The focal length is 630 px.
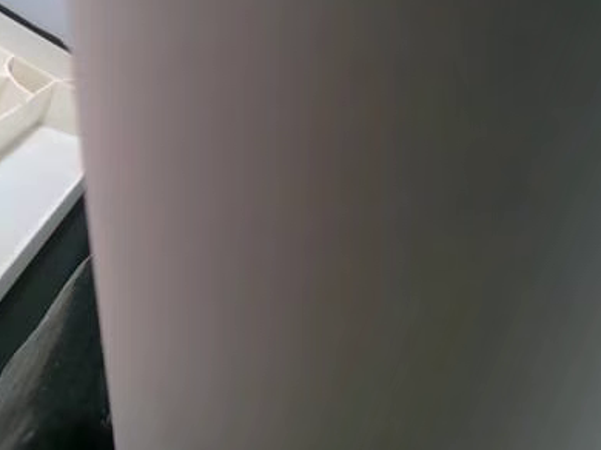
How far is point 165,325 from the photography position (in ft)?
0.205

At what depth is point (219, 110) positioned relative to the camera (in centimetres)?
5.3

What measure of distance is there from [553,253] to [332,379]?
0.075ft

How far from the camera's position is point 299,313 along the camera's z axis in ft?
0.194

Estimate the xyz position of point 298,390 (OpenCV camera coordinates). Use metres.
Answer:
(0.000, 0.016, 0.062)

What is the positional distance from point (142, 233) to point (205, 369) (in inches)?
0.58

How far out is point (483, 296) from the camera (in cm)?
5.8

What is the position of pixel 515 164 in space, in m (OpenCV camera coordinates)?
(0.017, -0.005, 0.053)

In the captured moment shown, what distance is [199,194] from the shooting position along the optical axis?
0.185 feet

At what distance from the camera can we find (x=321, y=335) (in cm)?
6.0

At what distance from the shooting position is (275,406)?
63 mm

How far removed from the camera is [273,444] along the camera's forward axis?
65 mm

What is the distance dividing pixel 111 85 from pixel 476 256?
37 mm

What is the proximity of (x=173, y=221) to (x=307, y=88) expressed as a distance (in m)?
0.018

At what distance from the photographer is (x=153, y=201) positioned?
2.32 inches

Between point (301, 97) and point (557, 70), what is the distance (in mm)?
20

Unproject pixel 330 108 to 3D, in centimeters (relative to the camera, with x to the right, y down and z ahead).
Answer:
(0.2, -1.0, 5.1)

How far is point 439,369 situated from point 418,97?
0.085ft
